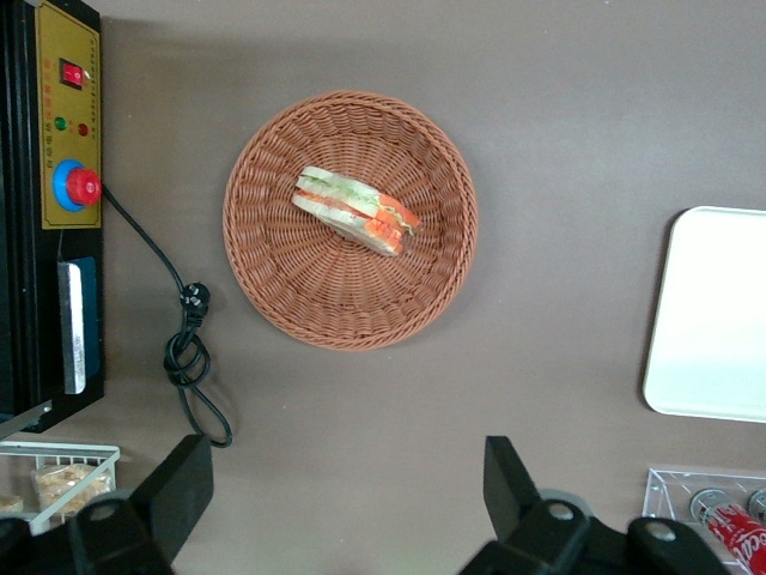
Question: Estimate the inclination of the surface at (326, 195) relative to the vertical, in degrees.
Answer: about 40 deg

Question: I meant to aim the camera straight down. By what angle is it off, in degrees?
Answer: about 9 deg

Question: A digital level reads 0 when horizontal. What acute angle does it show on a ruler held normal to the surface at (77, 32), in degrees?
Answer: about 3 deg

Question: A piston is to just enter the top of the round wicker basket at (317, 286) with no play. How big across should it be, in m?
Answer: about 0.28 meters

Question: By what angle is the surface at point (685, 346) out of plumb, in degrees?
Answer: about 90 deg

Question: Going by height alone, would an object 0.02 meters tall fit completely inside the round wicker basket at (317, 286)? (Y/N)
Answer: Y

